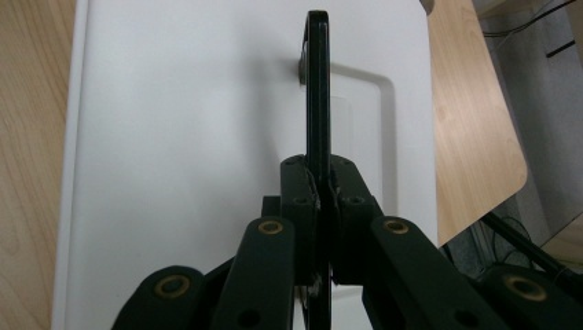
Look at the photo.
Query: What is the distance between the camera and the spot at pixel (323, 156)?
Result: Its depth is about 3.8 inches.
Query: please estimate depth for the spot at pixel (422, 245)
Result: The camera is 2.5 inches from the spot at pixel (422, 245).
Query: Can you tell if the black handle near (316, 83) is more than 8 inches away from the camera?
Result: Nope.
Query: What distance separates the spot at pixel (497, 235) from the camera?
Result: Its depth is about 50.9 inches.
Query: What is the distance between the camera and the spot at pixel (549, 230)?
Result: Looks like 57.7 inches.
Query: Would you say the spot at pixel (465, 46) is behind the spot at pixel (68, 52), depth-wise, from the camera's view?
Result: Yep.
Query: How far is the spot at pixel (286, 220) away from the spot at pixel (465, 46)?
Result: Looks like 14.3 inches.
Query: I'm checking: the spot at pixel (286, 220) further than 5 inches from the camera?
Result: Nope.
